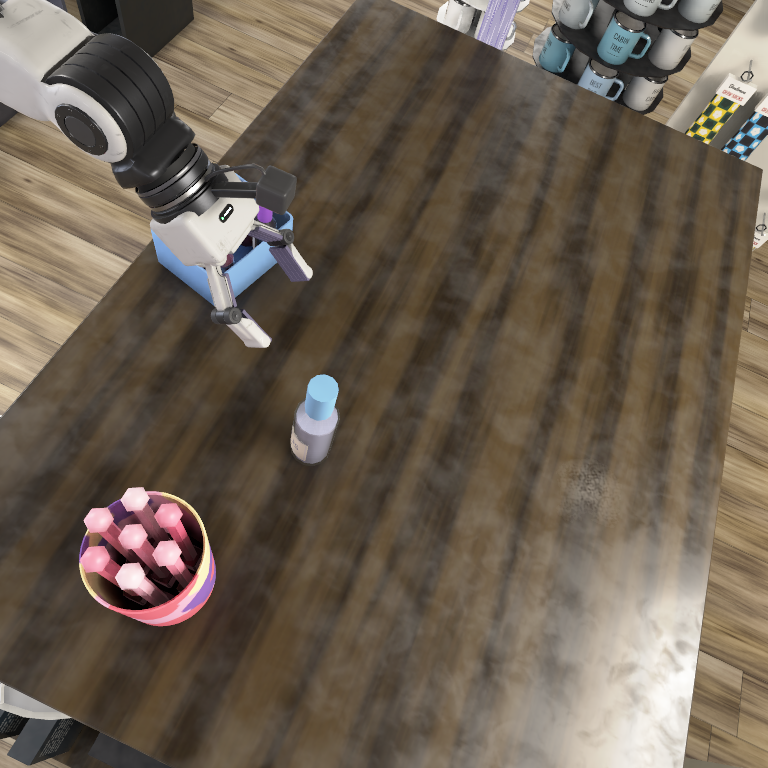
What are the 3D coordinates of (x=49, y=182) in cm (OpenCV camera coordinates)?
(-131.0, -78.9, 232.0)

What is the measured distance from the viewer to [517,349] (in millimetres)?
865

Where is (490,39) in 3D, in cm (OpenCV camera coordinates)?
(28.6, -92.6, 159.3)

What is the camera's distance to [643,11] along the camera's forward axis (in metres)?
1.47

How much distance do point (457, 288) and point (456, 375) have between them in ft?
0.49

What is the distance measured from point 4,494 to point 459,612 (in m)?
0.53

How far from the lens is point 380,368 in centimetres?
80.9

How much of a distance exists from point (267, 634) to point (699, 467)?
2.036 feet

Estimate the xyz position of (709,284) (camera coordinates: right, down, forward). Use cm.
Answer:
(54.8, -16.8, 99.8)

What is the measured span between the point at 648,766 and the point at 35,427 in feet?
2.58

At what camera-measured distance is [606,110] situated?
3.798 feet

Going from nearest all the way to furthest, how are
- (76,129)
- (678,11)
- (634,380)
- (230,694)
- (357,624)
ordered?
(76,129)
(230,694)
(357,624)
(634,380)
(678,11)

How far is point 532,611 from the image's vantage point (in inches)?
27.59

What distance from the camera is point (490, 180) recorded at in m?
1.01

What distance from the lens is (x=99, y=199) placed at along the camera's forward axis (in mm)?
2328

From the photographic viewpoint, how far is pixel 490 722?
640 mm

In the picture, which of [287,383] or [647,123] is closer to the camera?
[287,383]

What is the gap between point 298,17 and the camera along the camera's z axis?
10.013ft

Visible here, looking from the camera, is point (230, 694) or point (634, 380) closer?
point (230, 694)

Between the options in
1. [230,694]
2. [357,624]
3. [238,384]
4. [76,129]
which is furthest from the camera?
[238,384]

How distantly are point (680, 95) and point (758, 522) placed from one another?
246.4 cm

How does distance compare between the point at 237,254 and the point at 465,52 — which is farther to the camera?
the point at 465,52

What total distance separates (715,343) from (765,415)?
1866mm
